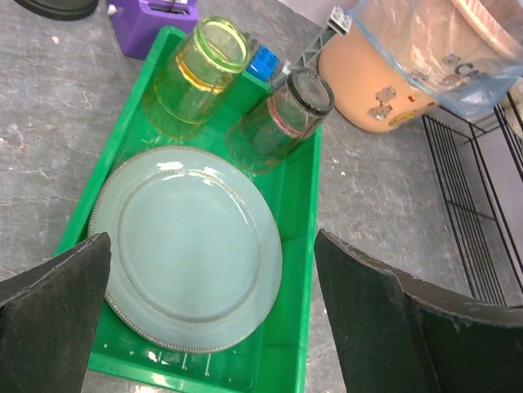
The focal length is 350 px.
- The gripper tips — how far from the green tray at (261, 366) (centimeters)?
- 27.2 centimetres.
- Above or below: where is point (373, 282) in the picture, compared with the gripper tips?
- Below.
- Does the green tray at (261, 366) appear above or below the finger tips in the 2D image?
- Below.
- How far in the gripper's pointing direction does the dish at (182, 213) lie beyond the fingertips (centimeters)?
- 15.4 centimetres.
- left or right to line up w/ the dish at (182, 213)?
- Left.
